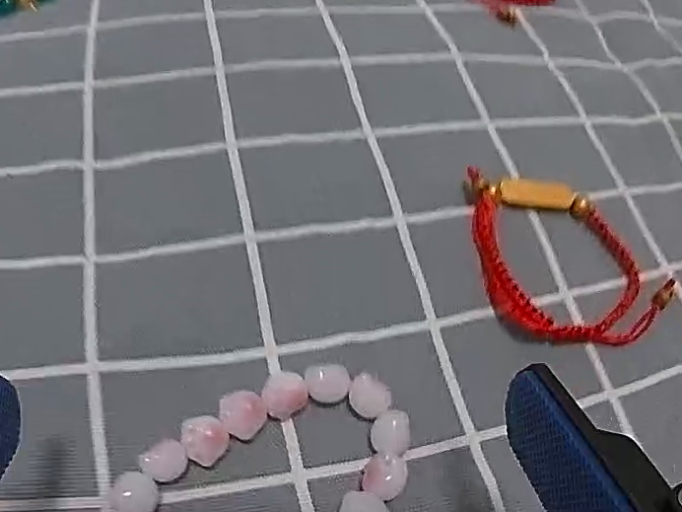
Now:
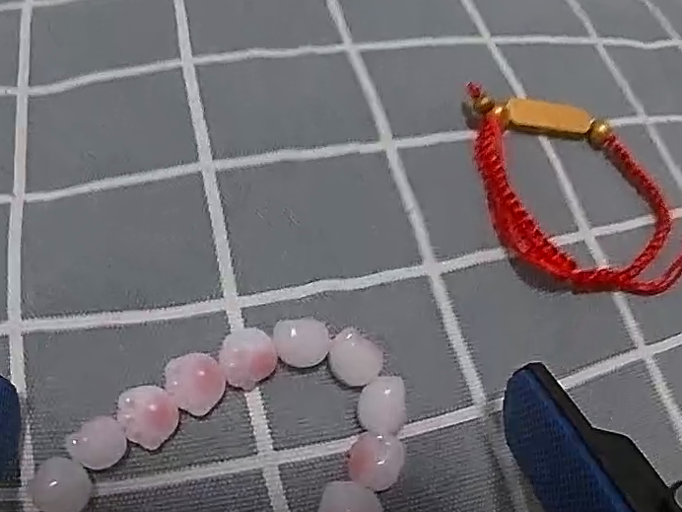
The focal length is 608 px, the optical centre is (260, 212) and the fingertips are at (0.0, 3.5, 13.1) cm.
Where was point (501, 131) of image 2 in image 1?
[494, 208]
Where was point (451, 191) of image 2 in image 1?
[451, 260]
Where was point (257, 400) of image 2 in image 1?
[290, 428]
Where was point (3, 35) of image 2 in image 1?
[68, 111]
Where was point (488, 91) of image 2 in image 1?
[485, 173]
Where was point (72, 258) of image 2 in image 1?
[138, 311]
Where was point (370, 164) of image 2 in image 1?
[384, 236]
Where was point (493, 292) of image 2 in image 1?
[483, 343]
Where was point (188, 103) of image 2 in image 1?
[233, 181]
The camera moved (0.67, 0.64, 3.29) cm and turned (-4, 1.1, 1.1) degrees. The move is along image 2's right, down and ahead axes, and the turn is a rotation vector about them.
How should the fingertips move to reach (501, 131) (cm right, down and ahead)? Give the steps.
Same point in image 1: (494, 208)
Lens distortion: too large to triangulate
Estimated depth ~ 16.2 cm
Right of the camera ~ 6.8 cm
Down from the camera ~ -2.3 cm
Offset = (right, down, depth) - fingertips = (6.8, -2.3, 16.2) - (0.0, 3.5, 13.1) = (6.8, -5.8, 3.1) cm
Would closing now pinch that exact spot? no
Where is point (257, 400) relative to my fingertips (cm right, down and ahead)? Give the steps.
Same point in image 1: (290, 428)
Lens distortion: too large to triangulate
Estimated depth ~ 12.3 cm
Right of the camera = (x - centre x) * depth / focal length = (257 - 260) * 12.3 / 608 = -0.1 cm
Down from the camera = (y - centre y) * depth / focal length = (400 - 212) * 12.3 / 608 = 3.8 cm
Offset = (right, down, depth) - fingertips = (-0.1, 3.8, 12.3) - (0.0, 3.5, 13.1) = (-0.1, 0.3, -0.8) cm
Would closing now pinch that exact spot? yes
